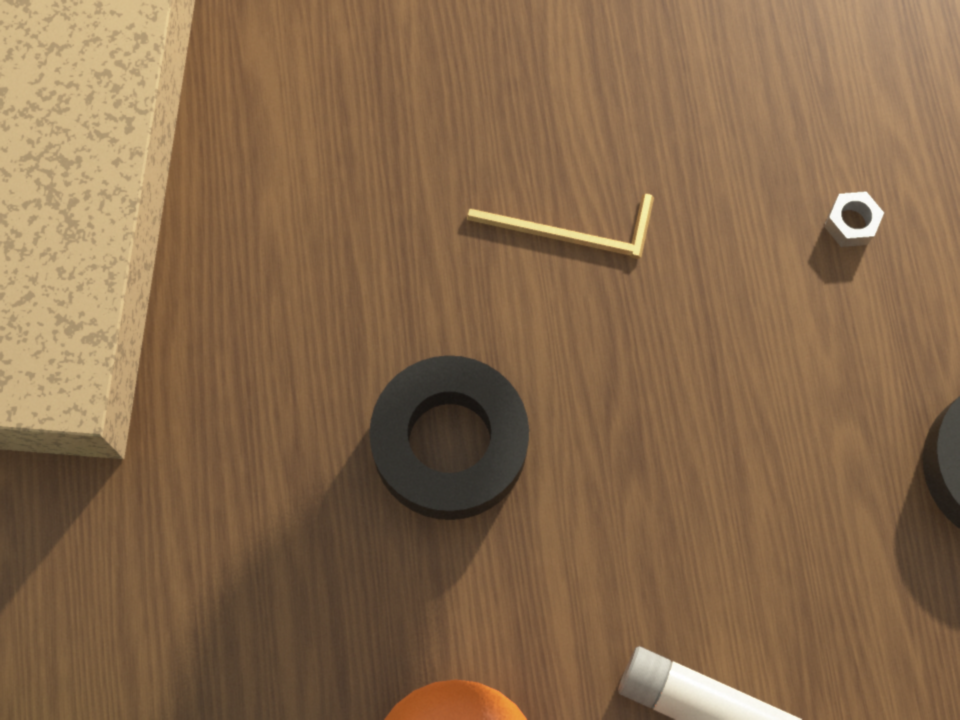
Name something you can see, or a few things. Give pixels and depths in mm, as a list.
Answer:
- hex key [576,236]: 598 mm

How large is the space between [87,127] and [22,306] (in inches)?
3.00

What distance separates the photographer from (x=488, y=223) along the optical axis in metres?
0.60

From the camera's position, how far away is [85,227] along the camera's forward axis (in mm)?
562

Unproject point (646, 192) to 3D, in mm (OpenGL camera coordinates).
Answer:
(69, 69, -609)

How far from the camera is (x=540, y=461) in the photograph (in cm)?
57.5

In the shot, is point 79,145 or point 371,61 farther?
point 371,61

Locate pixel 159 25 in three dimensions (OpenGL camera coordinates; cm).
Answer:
(-12.8, 13.4, -58.7)

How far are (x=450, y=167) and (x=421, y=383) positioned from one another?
0.10m

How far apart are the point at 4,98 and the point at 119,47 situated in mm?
49

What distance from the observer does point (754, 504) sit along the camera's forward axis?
1.874ft

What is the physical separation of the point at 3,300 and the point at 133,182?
6.6 centimetres

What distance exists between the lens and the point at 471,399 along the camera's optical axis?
566 mm

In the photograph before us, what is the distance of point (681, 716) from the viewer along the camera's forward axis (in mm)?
534

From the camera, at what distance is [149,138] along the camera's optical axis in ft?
1.88

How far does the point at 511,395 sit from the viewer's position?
56.3 cm

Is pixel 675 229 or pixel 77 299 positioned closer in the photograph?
pixel 77 299
